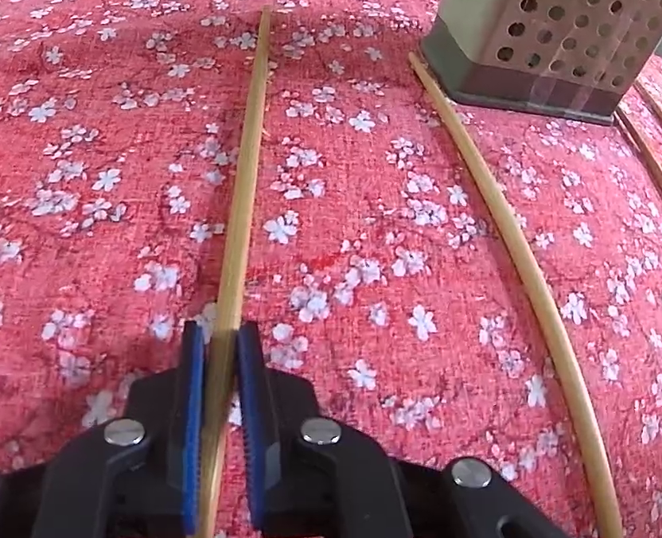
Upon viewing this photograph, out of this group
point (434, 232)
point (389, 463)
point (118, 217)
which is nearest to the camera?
point (389, 463)

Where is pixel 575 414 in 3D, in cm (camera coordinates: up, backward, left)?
(-4.7, -13.8, -8.0)

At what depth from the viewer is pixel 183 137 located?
16.3 cm

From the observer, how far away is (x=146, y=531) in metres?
0.065

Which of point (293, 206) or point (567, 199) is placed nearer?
point (293, 206)

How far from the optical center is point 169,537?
0.067 m

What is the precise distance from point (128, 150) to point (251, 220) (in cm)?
5.1

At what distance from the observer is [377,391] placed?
13.0 cm

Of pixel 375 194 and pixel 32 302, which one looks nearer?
pixel 32 302

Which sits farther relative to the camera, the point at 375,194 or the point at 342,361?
the point at 375,194

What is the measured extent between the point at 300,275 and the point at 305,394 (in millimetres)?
54

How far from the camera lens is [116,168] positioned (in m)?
0.148

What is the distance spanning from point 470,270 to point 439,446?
0.061m

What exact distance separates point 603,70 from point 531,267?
0.456 feet

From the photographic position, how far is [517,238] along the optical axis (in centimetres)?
16.9

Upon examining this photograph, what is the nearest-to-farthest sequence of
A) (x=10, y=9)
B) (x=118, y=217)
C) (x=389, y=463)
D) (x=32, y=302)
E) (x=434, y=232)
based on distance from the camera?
(x=389, y=463)
(x=32, y=302)
(x=118, y=217)
(x=434, y=232)
(x=10, y=9)

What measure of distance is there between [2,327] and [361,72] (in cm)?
18.1

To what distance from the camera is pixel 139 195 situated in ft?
0.472

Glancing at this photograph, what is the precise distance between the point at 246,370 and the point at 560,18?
0.202 m

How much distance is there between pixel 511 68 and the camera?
0.210m

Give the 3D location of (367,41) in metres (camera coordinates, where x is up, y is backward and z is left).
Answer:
(0.112, -0.227, -0.022)

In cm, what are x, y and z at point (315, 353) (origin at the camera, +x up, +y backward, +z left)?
(-2.3, -13.1, 0.4)

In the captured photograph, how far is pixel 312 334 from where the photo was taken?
13.4 cm
